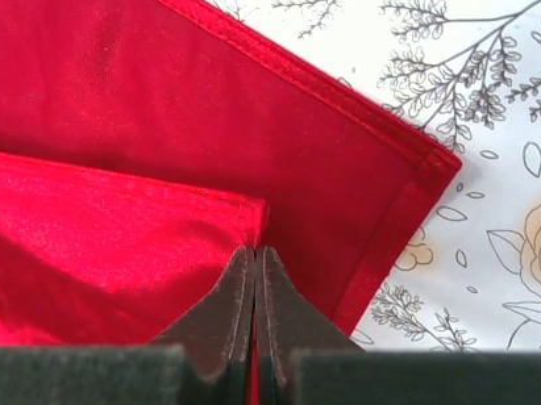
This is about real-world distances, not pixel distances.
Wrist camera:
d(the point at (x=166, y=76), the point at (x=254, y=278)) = 9.3 centimetres
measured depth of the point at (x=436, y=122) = 15.0 centimetres
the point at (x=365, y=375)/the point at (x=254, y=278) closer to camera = the point at (x=365, y=375)
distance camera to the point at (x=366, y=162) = 16.1 centimetres
